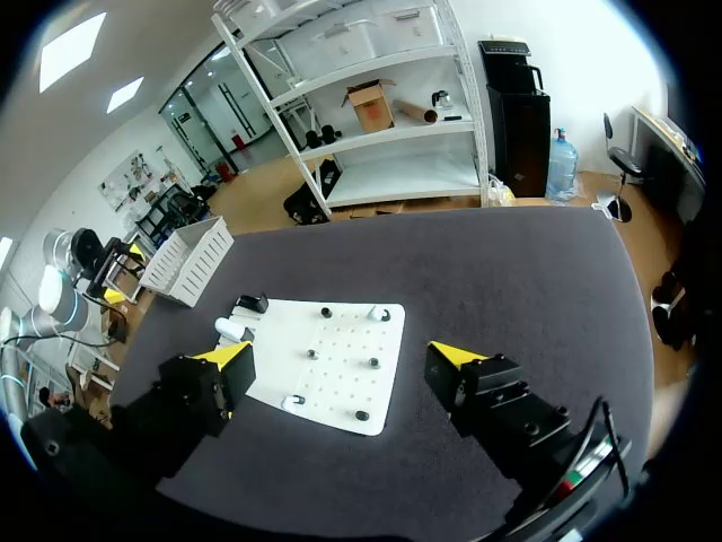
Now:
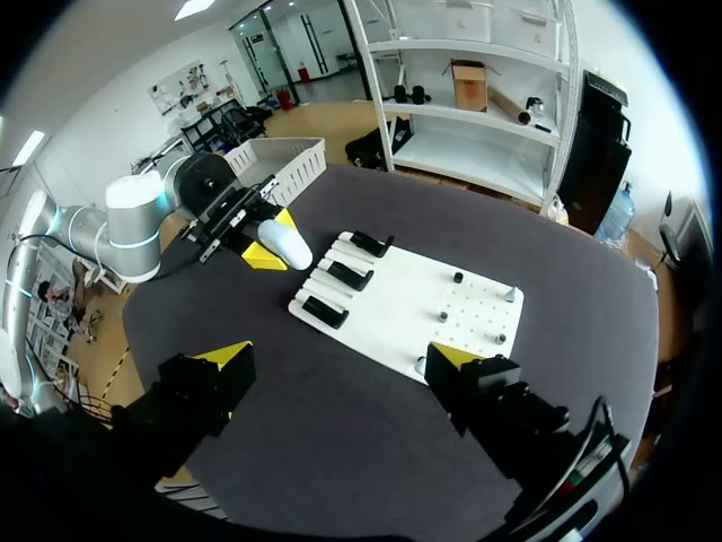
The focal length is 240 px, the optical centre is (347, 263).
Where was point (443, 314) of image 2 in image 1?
[313, 352]
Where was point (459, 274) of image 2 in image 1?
[326, 309]
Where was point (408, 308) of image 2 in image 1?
[287, 353]
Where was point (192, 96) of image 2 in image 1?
[139, 187]
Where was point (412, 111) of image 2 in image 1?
[329, 151]
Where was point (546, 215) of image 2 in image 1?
[488, 199]
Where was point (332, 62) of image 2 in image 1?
[259, 123]
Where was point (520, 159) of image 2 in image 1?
[448, 157]
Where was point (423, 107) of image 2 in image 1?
[337, 144]
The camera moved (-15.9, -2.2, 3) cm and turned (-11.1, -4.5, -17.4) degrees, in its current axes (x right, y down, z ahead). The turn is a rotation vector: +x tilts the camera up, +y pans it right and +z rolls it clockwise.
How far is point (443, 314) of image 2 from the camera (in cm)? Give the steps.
In image 1: (313, 352)
Lens distortion: too large to triangulate
Depth by eye ≈ 26.7 cm
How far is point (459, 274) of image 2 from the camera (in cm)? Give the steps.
In image 1: (326, 309)
Lens distortion: too large to triangulate
Depth by eye ≈ 29.1 cm
